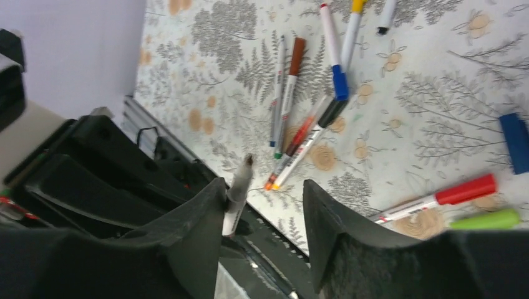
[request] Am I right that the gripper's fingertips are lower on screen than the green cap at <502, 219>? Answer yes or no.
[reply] No
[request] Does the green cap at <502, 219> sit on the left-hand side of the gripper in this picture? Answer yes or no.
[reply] No
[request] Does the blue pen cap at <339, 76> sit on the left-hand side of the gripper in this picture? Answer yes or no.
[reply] No
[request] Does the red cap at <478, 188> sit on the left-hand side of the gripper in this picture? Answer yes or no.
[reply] No
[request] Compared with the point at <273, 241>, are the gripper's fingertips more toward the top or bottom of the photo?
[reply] Top
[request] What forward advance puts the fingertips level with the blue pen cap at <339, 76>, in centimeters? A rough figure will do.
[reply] 14
